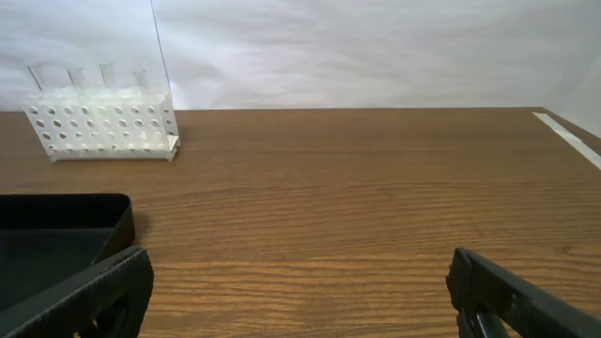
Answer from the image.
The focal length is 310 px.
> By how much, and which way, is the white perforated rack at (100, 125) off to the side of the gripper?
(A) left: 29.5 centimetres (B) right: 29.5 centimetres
(A) left: 29.5 centimetres
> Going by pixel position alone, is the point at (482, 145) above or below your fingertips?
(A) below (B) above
(B) above
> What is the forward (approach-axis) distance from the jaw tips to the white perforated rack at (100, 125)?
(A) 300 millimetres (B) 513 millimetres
(A) 300 millimetres
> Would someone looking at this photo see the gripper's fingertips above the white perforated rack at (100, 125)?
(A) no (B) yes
(A) no
